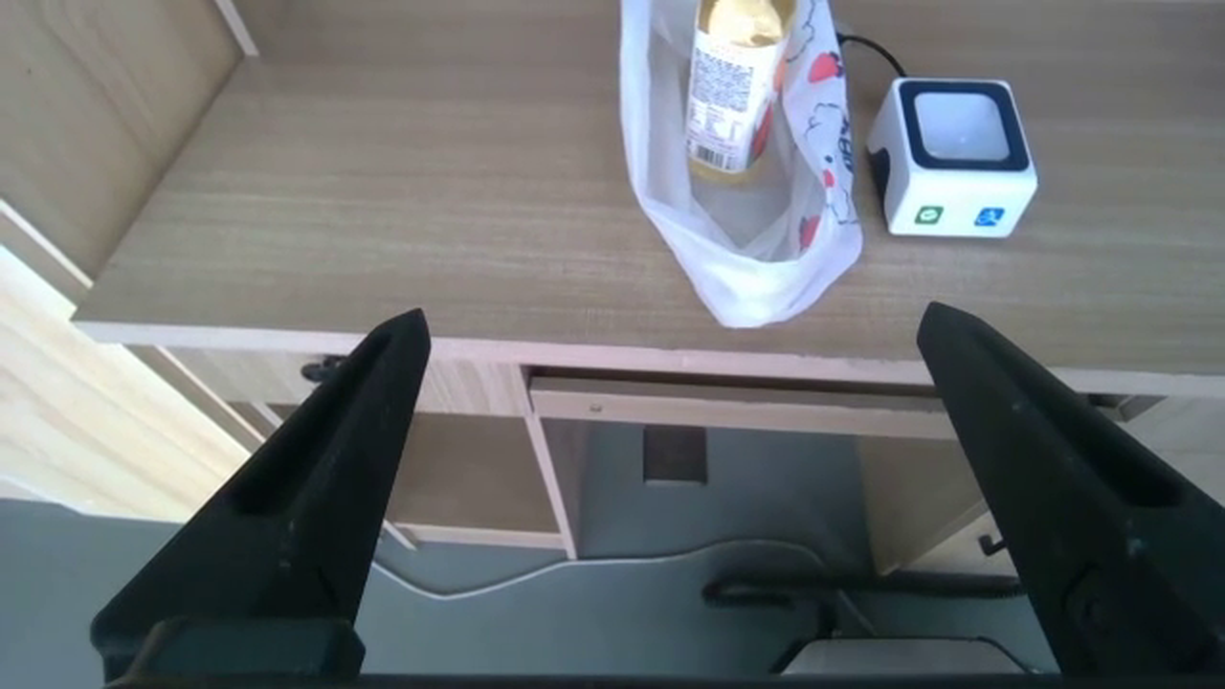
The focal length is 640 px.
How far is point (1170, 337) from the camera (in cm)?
46.0
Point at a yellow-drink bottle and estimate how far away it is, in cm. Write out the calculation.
Pixel: (728, 87)
Edge pixels: (689, 76), (778, 90)
Size in the image = √((778 - 689)² + (90 - 76)²) = 90 px
True size ≈ 6.7 cm
Distance = focal length · true size / size in the image = 640 · 6.7 / 90 = 47.6 cm
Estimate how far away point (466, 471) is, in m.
1.05
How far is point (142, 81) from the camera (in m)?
0.54
